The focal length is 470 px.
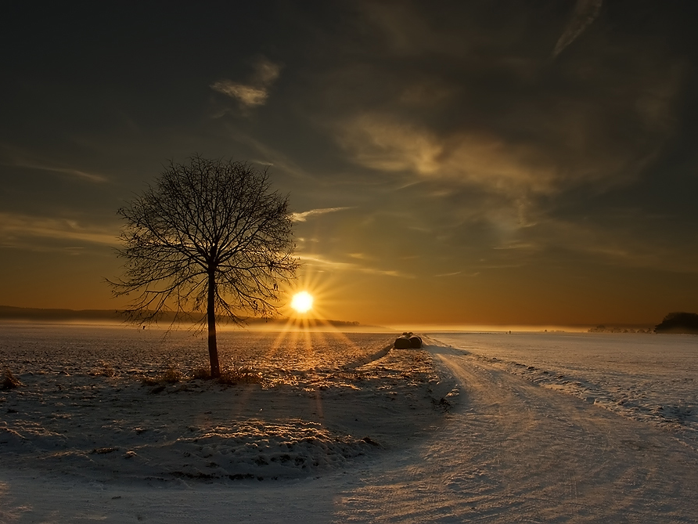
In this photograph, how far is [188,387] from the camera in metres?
19.3

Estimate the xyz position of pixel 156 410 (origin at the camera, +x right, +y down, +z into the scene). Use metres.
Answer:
(-6.18, 4.79, 15.03)

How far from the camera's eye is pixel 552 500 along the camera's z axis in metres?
8.00

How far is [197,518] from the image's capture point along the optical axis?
7274 millimetres

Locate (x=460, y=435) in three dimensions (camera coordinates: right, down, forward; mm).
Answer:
(3021, 4700, 12723)

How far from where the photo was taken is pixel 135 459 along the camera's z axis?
10207mm

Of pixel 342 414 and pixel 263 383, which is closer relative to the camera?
pixel 342 414

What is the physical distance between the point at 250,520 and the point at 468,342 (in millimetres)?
69194

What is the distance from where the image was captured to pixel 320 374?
24707 millimetres

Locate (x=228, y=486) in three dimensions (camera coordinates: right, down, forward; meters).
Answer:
(-2.32, 4.31, 8.97)

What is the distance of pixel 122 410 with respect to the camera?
50.0ft

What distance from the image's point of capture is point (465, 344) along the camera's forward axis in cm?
6720

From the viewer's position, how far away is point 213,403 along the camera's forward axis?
16097mm

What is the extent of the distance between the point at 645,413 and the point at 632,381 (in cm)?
833

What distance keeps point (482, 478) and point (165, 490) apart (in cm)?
603

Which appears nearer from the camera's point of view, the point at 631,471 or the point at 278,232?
the point at 631,471

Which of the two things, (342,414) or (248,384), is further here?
(248,384)

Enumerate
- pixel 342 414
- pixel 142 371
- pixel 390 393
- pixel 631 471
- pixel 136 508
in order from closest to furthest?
pixel 136 508
pixel 631 471
pixel 342 414
pixel 390 393
pixel 142 371

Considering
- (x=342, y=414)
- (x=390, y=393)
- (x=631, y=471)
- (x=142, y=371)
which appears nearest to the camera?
(x=631, y=471)

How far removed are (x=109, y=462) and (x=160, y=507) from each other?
3.11 meters

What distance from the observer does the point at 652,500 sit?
8.02 m

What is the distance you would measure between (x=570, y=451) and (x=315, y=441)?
19.5ft

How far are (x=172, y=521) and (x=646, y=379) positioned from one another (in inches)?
963
